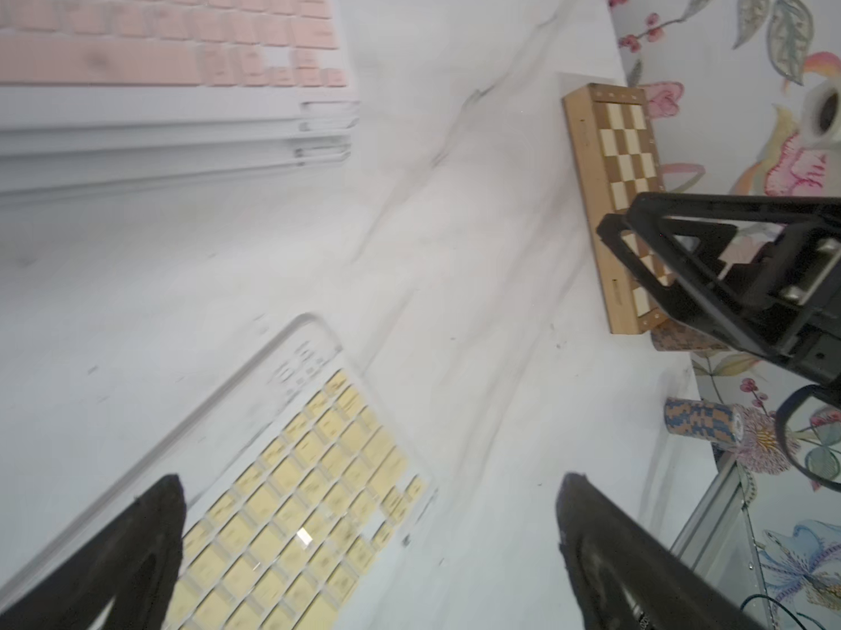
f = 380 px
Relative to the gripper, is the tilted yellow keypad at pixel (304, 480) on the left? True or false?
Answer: true
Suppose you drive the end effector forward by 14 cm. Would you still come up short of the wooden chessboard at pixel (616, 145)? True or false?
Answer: true
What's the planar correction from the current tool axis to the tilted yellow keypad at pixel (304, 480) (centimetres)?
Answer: left by 3.9 cm, then down by 10.6 cm
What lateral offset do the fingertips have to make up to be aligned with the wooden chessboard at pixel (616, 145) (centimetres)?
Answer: right by 24.9 cm
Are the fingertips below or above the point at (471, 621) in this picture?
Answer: above
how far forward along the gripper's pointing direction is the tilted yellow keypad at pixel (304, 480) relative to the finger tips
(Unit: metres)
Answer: 0.085 m
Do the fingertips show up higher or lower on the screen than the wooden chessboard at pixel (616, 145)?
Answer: lower
